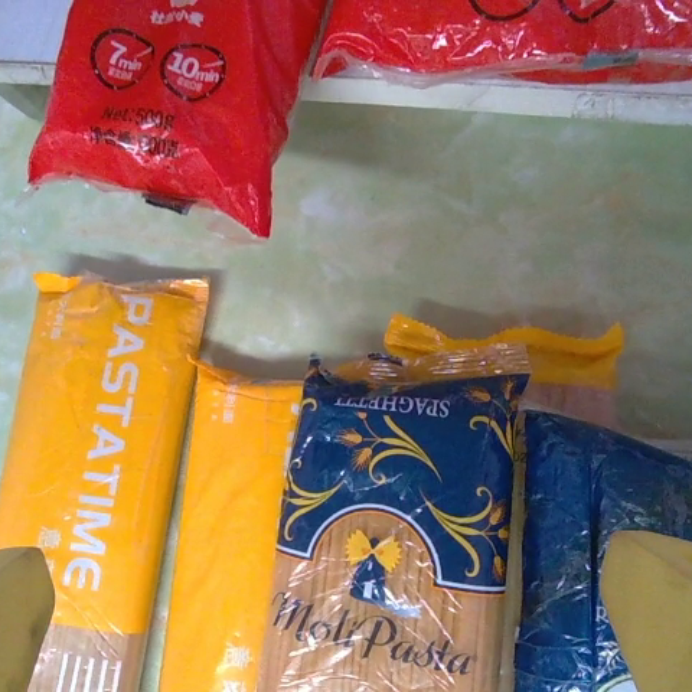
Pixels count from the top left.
Question: Is the fingertip distance to the red short-pasta bag at [173, 97] shorter than 18 cm?
Answer: yep

Question: Estimate the distance from the fingertips to the dark-blue pack at [596, 483]. [cm] Round it. Reply in plain English.
Answer: Distance is 11 cm.

Question: I'd like the distance from the camera to the spaghetti bag at [388, 591]. [cm] Round it. Reply in plain English.
Answer: Roughly 18 cm from the viewpoint.

Question: From the wrist camera, does the spaghetti bag at [388, 591] show up left or right of the gripper? Reply in plain English.
Answer: My answer: right.

Question: Teleop question: on the wrist feed, do I drive up or down to aim at the spaghetti bag at [388, 591]? Reply in plain English.
Answer: Down, in the image.

